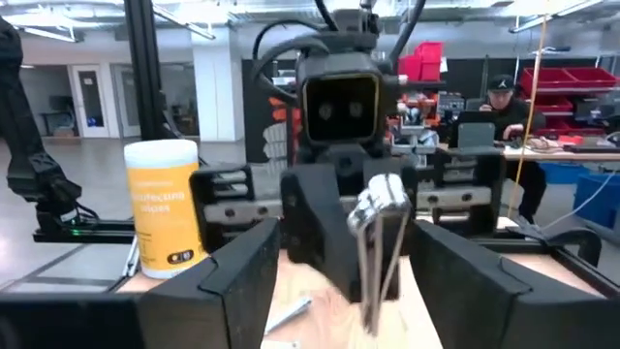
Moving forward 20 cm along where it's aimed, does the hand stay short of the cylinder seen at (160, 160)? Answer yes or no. Yes.
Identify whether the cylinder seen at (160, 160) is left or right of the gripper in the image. Left.
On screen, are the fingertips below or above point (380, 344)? Above.
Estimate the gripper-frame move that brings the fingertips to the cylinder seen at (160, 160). 23.4 cm left, 8.4 cm down and 34.1 cm forward.
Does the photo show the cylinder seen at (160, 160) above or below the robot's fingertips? Above.
